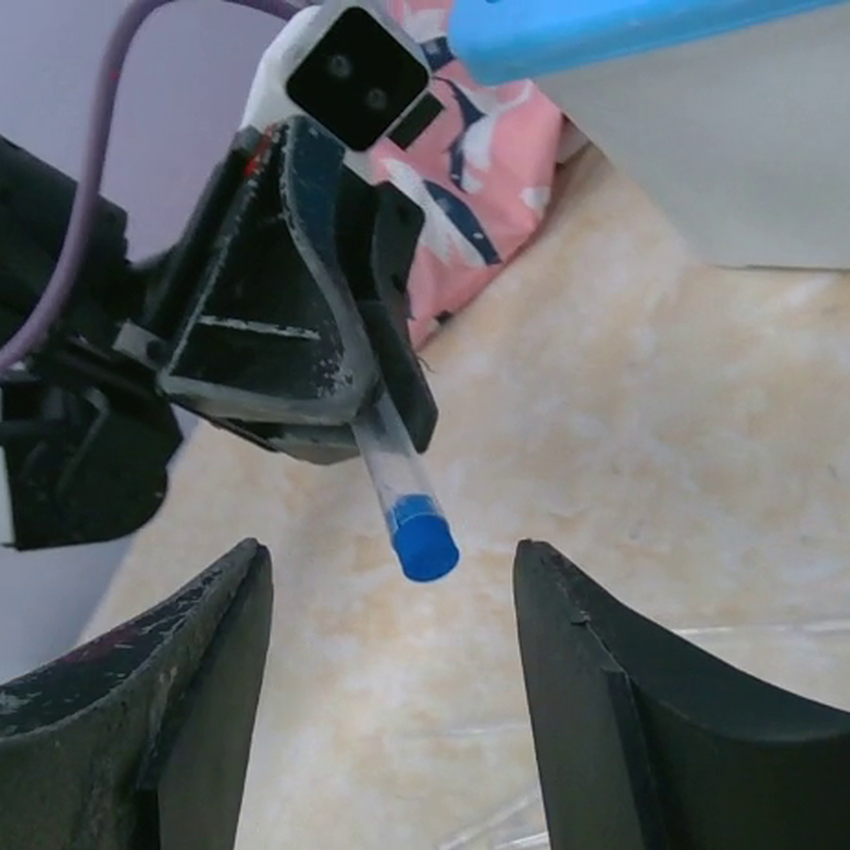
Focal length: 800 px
Prompt: I want to know how far the blue cap @ <421, 531> is from the camera. Measure in cm. Reply in plain English.
Response: The distance from the camera to the blue cap @ <421, 531> is 16.7 cm.

Prompt: Left/right offset of the blue cap @ <421, 531> with respect to the end effector, in cm? Reply in plain English.
Response: The lateral move that lines the hand up with the blue cap @ <421, 531> is 0.4 cm to the right.

Prompt: how much further does the gripper need to advance to be level with the blue lid @ <518, 37>
Measure in cm. Reply in plain English.
Response: The approach depth from the fingertips to the blue lid @ <518, 37> is about 22.4 cm.

Prompt: Is the blue lid @ <518, 37> right of the gripper or left of it? Reply in plain English.
Response: In the photo, the blue lid @ <518, 37> is found to the right of the gripper.

